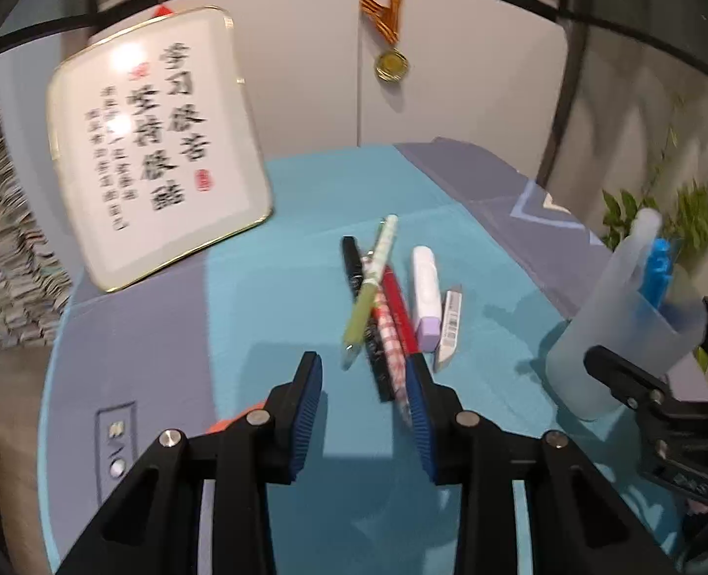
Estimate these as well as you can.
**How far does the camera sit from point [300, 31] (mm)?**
374

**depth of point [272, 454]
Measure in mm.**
67

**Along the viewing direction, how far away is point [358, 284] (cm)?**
21.1

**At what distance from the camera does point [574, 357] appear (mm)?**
136

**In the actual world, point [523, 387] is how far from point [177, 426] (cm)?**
21.4

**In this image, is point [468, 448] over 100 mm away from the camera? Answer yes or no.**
No.

